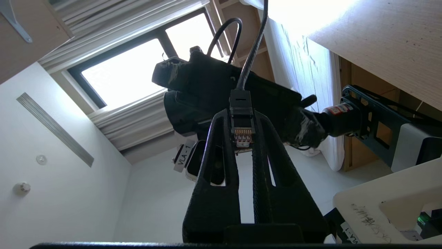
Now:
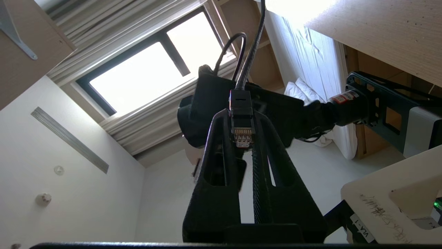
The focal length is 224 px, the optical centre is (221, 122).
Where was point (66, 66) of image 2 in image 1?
[58, 54]
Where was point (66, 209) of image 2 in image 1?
[45, 200]
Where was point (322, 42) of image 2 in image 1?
[318, 54]
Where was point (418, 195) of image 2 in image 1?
[406, 208]
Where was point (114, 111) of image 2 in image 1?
[105, 104]
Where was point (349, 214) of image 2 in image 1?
[340, 222]
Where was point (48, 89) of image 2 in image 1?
[37, 75]
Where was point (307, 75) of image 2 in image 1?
[301, 85]
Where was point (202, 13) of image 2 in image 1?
[203, 14]
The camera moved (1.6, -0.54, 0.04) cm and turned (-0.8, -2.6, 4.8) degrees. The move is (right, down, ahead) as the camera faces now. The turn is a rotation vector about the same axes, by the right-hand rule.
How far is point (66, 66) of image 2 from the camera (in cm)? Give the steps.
Same point in image 1: (58, 54)
Lens distortion: small
Without the rotation = (58, 54) rotated by (0.8, 2.6, -4.8) degrees = (67, 66)
Disparity in x = 67 - 66 = 1 px, too small to triangulate
Depth by eye ~ 216.1 cm
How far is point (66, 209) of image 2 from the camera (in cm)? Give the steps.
Same point in image 1: (45, 200)
Lens distortion: small
Without the rotation = (45, 200) rotated by (0.8, 2.6, -4.8) degrees = (68, 207)
Disparity in x = 68 - 66 = 2 px, too small to triangulate
Depth by eye ~ 168.0 cm
